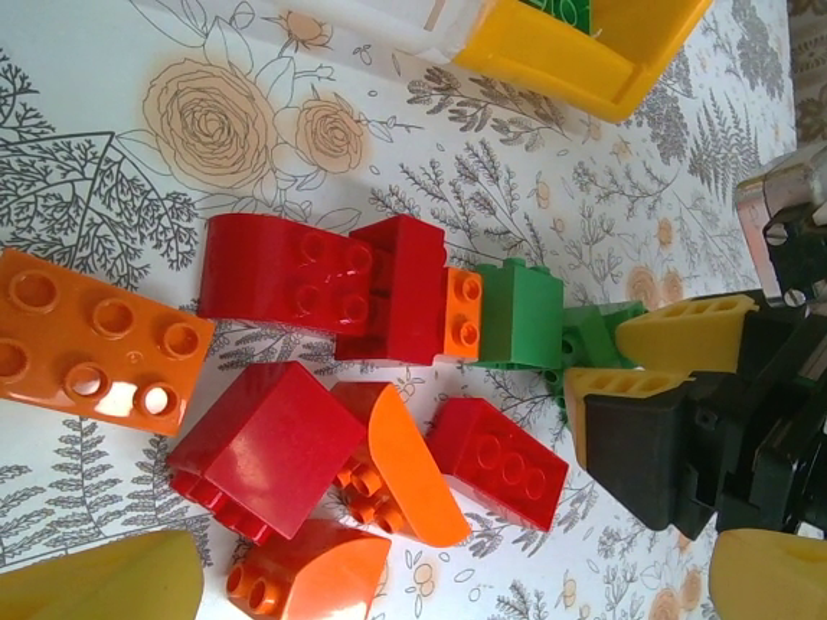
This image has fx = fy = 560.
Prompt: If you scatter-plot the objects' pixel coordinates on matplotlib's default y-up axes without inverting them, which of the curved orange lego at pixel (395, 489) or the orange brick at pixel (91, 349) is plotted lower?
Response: the orange brick

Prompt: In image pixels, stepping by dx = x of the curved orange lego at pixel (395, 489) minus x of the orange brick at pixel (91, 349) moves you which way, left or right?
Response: right

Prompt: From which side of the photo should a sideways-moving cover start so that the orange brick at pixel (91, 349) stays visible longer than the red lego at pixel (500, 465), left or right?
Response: right

